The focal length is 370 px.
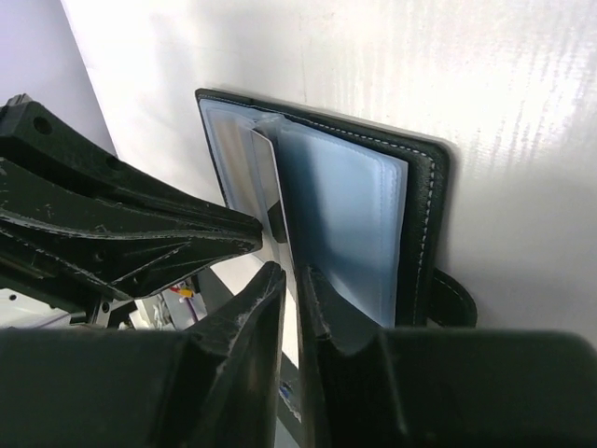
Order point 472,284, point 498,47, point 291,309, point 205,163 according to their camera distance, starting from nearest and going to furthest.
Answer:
1. point 498,47
2. point 472,284
3. point 291,309
4. point 205,163

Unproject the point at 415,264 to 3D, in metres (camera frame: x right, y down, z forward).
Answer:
(0.039, 0.014, 0.119)

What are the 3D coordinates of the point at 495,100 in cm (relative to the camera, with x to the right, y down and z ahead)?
(4.5, -2.7, 8.3)

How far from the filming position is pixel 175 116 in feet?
0.924

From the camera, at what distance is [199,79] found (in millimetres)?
217

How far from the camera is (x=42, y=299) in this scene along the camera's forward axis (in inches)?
6.98

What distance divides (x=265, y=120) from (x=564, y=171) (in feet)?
0.368

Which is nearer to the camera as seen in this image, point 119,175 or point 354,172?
point 354,172

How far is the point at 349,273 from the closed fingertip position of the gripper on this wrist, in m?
0.026

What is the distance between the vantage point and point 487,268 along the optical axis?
102mm

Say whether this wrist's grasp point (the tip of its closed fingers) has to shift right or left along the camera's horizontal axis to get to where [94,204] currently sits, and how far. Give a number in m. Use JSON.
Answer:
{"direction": "left", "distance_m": 0.085}

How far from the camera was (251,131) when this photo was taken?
0.169 m

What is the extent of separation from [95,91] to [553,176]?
0.643 m

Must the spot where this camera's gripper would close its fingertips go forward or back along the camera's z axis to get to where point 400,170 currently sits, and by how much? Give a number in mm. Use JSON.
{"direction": "back", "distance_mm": 40}

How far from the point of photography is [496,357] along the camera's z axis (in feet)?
0.103

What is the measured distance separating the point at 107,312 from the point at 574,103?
8.65 inches

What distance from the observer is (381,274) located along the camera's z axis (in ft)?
0.440

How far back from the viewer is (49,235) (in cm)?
16.1

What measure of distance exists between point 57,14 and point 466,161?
2.330 ft

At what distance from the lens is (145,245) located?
0.191 metres

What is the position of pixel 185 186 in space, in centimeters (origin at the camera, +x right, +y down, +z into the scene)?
(-10.2, -3.2, 33.6)

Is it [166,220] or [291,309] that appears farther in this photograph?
[291,309]

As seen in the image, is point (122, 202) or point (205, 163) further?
point (205, 163)

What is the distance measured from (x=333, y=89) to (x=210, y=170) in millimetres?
158

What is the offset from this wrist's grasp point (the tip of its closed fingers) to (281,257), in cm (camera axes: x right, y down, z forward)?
(-0.6, 0.1, 4.9)

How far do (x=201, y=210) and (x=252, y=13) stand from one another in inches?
3.63

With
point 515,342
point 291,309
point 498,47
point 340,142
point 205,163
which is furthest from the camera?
point 205,163
